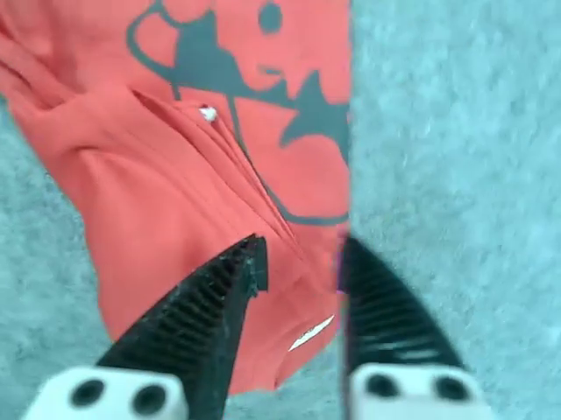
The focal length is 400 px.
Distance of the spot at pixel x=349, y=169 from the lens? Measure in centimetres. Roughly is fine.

19 centimetres

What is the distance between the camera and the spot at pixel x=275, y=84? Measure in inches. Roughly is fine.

6 inches

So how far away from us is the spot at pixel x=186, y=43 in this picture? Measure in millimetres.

155 millimetres

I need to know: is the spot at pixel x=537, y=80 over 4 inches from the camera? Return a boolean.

True

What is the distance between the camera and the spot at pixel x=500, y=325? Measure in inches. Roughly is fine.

9 inches

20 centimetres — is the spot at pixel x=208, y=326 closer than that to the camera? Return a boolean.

True

